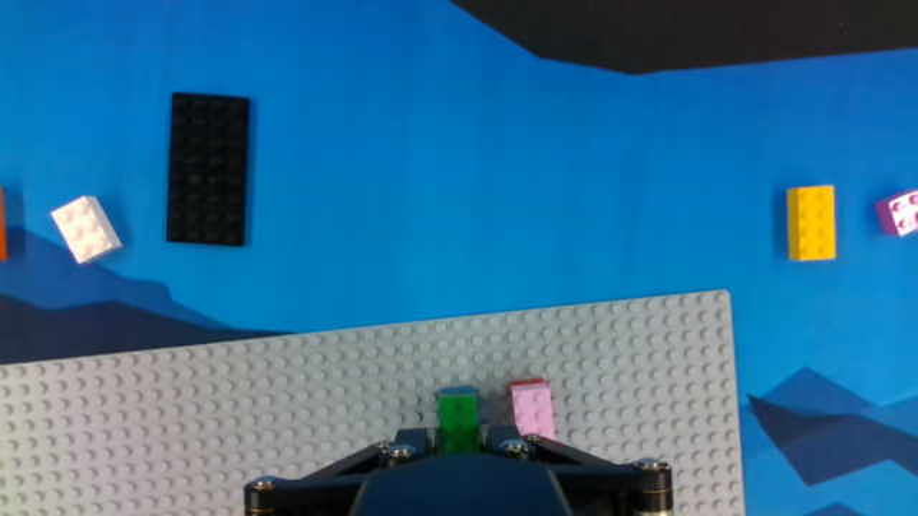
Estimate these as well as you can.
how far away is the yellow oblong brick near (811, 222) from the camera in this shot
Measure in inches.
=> The yellow oblong brick near (811, 222) sits about 11.4 in away.
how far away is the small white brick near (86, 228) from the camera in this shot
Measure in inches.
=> The small white brick near (86, 228) sits about 10.7 in away.
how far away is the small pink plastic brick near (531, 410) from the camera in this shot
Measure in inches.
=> The small pink plastic brick near (531, 410) sits about 11.0 in away.
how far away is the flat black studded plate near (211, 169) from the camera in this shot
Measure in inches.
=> The flat black studded plate near (211, 169) sits about 11.1 in away.
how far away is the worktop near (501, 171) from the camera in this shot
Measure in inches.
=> The worktop near (501, 171) sits about 11.4 in away.
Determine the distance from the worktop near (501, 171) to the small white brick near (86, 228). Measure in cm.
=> My estimate is 17.7 cm.
